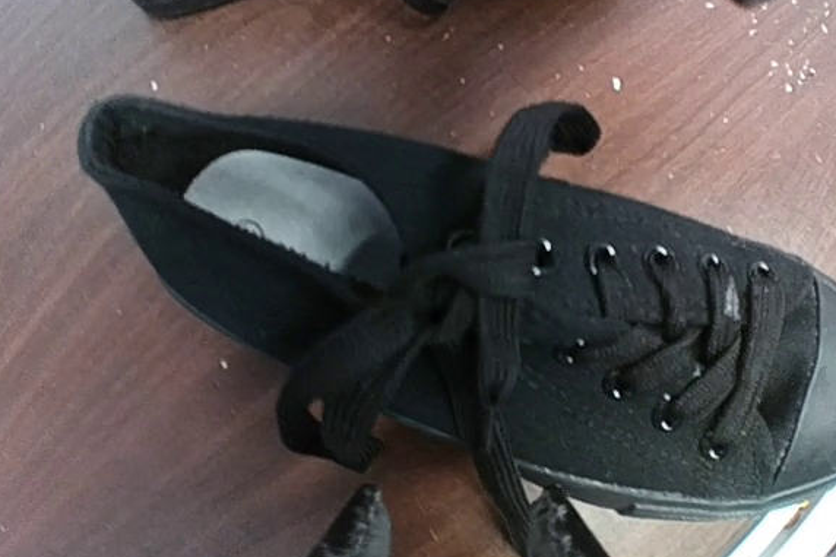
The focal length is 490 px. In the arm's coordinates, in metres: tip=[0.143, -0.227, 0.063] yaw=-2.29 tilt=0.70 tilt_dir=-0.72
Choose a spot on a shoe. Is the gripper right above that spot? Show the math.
Shoe: pixel (637, 357)
Going straight down, the gripper lands at: (458, 470)
Gap right in the image: about 0.043 m
Gap up in the image: about 0.032 m
Image right, in the arm's axes = (cos(yaw), sin(yaw)) = (cos(-2.29), sin(-2.29)) = (-0.659, -0.752)
Image up, in the arm's axes = (-sin(yaw), cos(yaw)) = (0.752, -0.659)
Move = gap right * image right + gap up * image up = 0.043 * (-0.659, -0.752) + 0.032 * (0.752, -0.659) = (-0.004, -0.053) m
New position = tip + move = (0.143, -0.227) + (-0.004, -0.053) = (0.139, -0.280) m
Length of the move = sqrt((-0.004)^2 + (-0.053)^2) = 0.053 m
Lined up (within 0.02 m)? 0.053 >= 0.02, so no
